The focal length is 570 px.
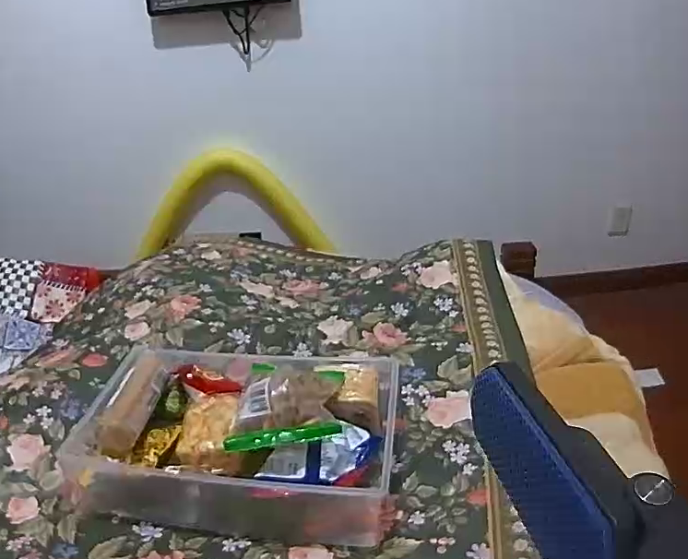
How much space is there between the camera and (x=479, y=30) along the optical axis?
1.458 meters

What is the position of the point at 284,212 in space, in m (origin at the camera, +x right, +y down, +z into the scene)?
(-0.172, -0.194, 1.647)

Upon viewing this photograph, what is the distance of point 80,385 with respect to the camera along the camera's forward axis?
56.0cm

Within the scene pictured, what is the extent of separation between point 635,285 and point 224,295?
162.9cm

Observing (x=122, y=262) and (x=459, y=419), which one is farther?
(x=122, y=262)

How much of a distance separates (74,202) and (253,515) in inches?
58.96

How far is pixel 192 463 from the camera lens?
0.389 m

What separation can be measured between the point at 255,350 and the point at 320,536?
0.270 m

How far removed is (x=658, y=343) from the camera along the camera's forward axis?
1.582 m

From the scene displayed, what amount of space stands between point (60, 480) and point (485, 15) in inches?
58.85

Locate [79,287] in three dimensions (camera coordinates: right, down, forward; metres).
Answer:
(-0.516, 0.023, 1.039)

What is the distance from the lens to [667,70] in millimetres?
1528

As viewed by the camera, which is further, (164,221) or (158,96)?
(164,221)

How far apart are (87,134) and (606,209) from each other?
1.652 m

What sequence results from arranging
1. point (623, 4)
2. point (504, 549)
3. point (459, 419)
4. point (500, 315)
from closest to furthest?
1. point (504, 549)
2. point (459, 419)
3. point (500, 315)
4. point (623, 4)

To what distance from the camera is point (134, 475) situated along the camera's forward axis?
1.276 feet

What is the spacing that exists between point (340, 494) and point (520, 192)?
147.5cm

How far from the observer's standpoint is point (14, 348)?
3.141 ft

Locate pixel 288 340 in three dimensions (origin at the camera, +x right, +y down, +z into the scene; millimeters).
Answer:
(-63, 71, 656)

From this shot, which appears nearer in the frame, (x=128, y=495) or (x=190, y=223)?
(x=128, y=495)

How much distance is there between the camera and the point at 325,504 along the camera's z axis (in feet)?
1.244

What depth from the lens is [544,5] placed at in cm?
143.1

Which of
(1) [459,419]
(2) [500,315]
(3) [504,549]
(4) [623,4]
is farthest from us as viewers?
(4) [623,4]
